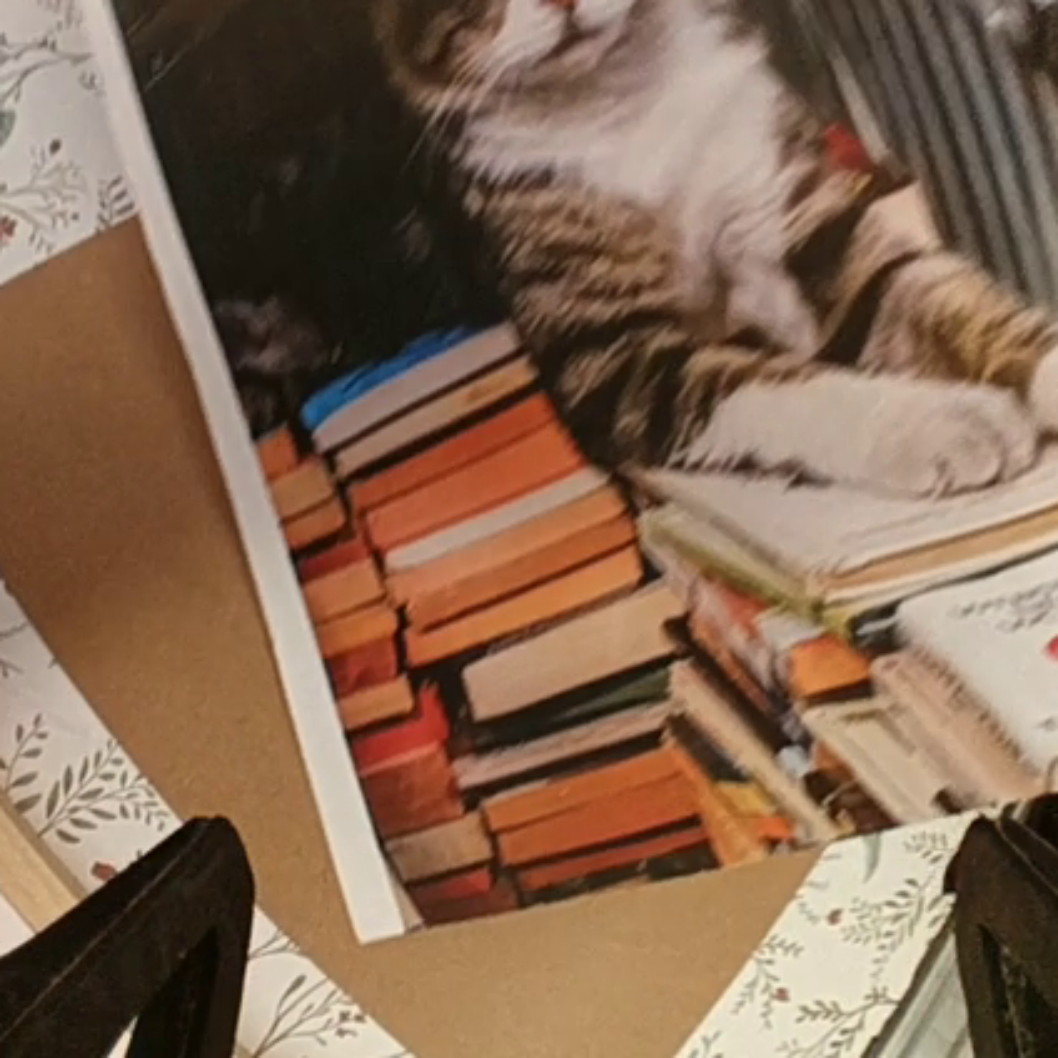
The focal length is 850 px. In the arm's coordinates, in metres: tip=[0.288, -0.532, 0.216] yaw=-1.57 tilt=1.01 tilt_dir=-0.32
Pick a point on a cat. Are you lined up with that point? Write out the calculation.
Cat: at (724, 303)
Spot straight below the gripper: (326, 856)
Offset right in the image ≈ 0.053 m
Offset up in the image ≈ 0.129 m
Image right, in the arm's axes = (cos(yaw), sin(yaw)) = (cos(-1.57), sin(-1.57)) = (0.001, -1.000)
Image up, in the arm's axes = (-sin(yaw), cos(yaw)) = (1.000, 0.001)
Move = offset right × image right + offset up × image up = 0.053 × (0.001, -1.000) + 0.129 × (1.000, 0.001) = (0.129, -0.053) m
New position = tip + move = (0.288, -0.532) + (0.129, -0.053) = (0.417, -0.585) m
Distance to move = √(0.129² + (-0.053)²) = 0.139 m
Lined up (within 0.02 m)? 0.139 ≥ 0.02, so no
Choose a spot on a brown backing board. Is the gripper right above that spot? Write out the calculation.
Brown backing board: at (48, 395)
Spot straight below the gripper: (326, 856)
Offset right in the image ≈ -0.129 m
Offset up in the image ≈ 0.149 m
Image right, in the arm's axes = (cos(yaw), sin(yaw)) = (cos(-1.57), sin(-1.57)) = (0.001, -1.000)
Image up, in the arm's axes = (-sin(yaw), cos(yaw)) = (1.000, 0.001)
Move = offset right × image right + offset up × image up = -0.129 × (0.001, -1.000) + 0.149 × (1.000, 0.001) = (0.149, 0.129) m
New position = tip + move = (0.288, -0.532) + (0.149, 0.129) = (0.437, -0.403) m
Distance to move = √(0.149² + 0.129²) = 0.197 m
Lined up (within 0.02 m)? 0.197 ≥ 0.02, so no
